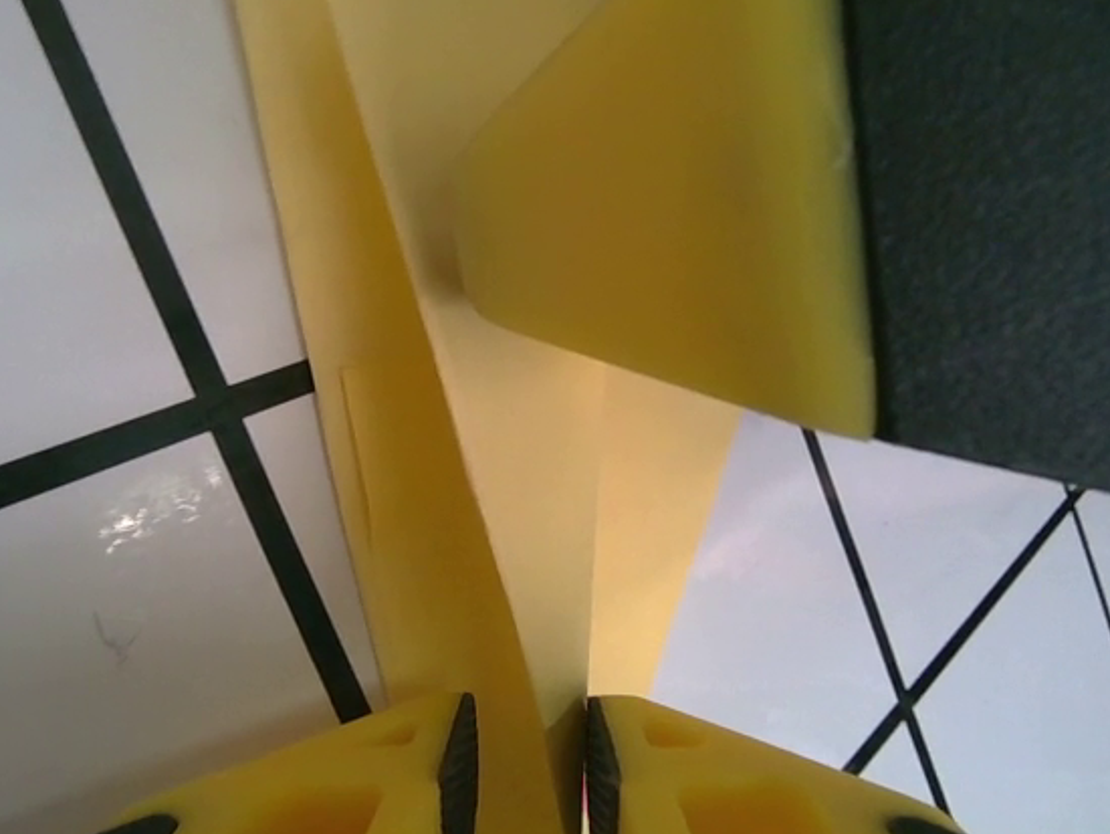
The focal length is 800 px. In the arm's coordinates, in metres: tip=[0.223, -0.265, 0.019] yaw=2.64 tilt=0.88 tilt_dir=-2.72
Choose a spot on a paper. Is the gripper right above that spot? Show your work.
Paper: at (465, 457)
Spot straight below the gripper: (520, 728)
Error right in the picture ≈ -0.008 m
Error up in the picture ≈ 0.033 m
Picture right, in the arm's axes = (cos(yaw), sin(yaw)) = (cos(2.64), sin(2.64)) = (-0.877, 0.481)
Picture up, in the arm's axes = (-sin(yaw), cos(yaw)) = (-0.481, -0.877)
Move = error right × picture right + error up × picture up = -0.008 × (-0.877, 0.481) + 0.033 × (-0.481, -0.877) = (-0.009, -0.033) m
Goal = tip + move = (0.223, -0.265) + (-0.009, -0.033) = (0.214, -0.298) m
Distance to move = √((-0.009)² + (-0.033)²) = 0.034 m
Lined up (within 0.02 m)? 0.034 ≥ 0.02, so no
